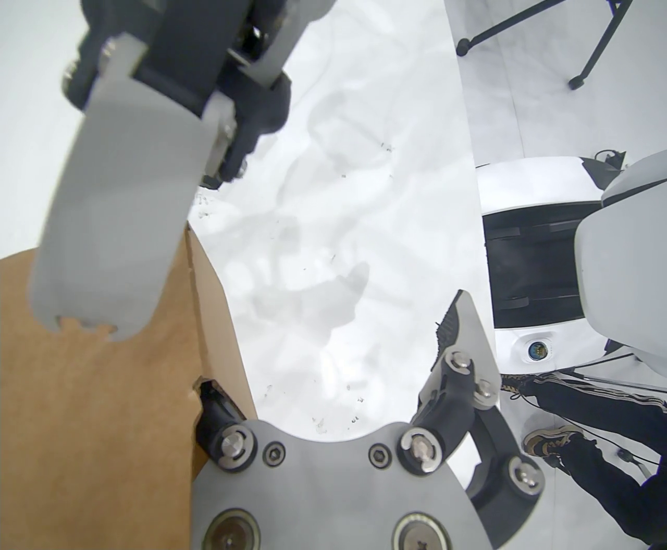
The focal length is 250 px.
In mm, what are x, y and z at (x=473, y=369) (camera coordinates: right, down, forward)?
(50, 29, 83)

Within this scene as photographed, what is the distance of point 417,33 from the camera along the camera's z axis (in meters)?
0.25

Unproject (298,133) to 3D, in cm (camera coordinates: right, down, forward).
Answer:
(-2.6, -14.8, 24.4)

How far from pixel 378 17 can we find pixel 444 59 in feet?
0.28

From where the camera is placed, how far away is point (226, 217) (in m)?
0.24

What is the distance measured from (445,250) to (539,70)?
1.44 meters

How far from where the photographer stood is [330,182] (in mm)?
246

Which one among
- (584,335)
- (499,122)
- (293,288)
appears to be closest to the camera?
(293,288)

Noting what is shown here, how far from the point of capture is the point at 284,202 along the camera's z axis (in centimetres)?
24.3

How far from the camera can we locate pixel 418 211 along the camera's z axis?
25.3cm

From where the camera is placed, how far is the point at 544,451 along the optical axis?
3.126 feet

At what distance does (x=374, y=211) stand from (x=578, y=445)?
4.209 feet

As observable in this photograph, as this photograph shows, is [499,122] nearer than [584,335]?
No

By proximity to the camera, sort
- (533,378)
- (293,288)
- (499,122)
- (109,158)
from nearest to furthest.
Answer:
(109,158) → (293,288) → (533,378) → (499,122)

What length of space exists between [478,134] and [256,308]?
46.58 inches

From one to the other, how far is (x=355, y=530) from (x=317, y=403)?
0.21 meters

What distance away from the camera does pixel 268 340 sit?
0.791 ft

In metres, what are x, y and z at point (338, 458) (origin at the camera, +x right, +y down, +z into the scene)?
(0.003, 0.042, 0.058)

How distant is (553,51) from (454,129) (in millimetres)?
1490

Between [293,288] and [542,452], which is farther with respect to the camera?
[542,452]

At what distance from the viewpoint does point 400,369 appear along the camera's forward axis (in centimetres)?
25.0

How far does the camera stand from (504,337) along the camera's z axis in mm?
641
